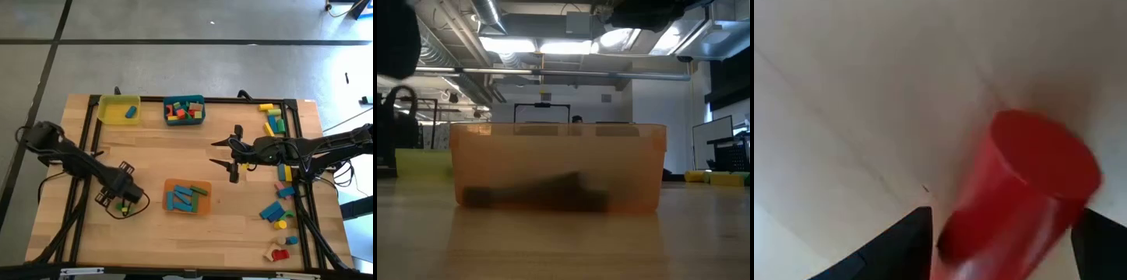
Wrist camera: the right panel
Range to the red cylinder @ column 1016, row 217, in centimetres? ~7.8 centimetres
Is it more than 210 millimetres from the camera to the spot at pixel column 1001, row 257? no
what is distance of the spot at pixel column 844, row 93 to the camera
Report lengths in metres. ~0.100 metres
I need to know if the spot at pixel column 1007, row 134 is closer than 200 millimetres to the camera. yes
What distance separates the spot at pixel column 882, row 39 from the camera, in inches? ~3.6 inches
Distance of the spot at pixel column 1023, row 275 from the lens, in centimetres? ~9.1 centimetres
